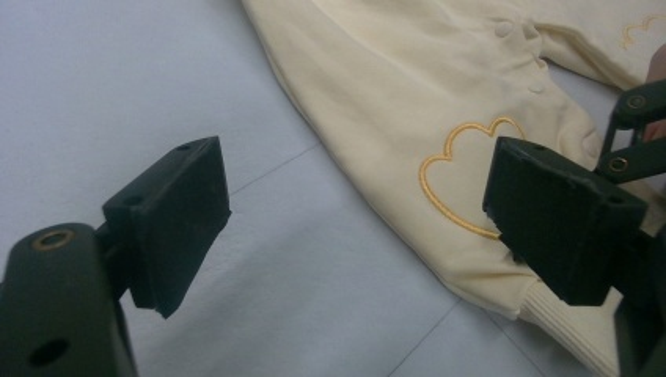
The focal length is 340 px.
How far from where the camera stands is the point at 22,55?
16.6 centimetres

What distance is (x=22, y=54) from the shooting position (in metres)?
0.166

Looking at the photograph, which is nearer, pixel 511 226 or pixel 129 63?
pixel 511 226

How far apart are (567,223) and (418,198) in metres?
0.070

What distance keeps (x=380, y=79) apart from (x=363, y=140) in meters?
0.039

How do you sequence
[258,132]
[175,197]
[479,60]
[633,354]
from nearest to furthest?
[633,354], [175,197], [258,132], [479,60]

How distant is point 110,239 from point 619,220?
9.9 centimetres

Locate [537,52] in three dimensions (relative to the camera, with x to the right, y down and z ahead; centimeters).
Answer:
(12.1, -8.1, 20.0)

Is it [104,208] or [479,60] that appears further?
[479,60]

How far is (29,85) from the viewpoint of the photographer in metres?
0.158

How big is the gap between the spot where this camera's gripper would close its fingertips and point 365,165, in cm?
4.5

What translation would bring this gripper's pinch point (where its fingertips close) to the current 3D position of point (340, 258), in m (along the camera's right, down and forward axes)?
(-0.002, 0.033, 0.032)

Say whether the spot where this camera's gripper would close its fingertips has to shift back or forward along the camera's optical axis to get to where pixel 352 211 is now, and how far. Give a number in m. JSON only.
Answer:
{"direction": "forward", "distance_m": 0.044}

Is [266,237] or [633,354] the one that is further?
[266,237]

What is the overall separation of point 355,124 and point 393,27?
81 mm

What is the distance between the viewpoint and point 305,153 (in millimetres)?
163

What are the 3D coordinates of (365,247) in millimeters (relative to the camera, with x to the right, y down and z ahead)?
(13, 25, 144)

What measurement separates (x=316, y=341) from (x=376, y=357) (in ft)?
0.074

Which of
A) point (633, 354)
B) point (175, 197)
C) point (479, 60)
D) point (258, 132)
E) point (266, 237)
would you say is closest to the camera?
point (633, 354)

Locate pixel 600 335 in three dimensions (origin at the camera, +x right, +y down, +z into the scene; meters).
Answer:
(0.090, 0.049, 0.114)

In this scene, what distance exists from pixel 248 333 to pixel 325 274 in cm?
3.6

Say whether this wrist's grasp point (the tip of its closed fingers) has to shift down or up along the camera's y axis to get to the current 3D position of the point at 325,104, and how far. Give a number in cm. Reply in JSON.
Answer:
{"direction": "up", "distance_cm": 3.6}

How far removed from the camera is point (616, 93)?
218 millimetres

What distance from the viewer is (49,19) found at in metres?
0.180

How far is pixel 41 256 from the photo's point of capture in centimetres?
6.0

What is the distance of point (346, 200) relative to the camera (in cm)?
15.4

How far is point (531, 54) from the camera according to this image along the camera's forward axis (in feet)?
0.645
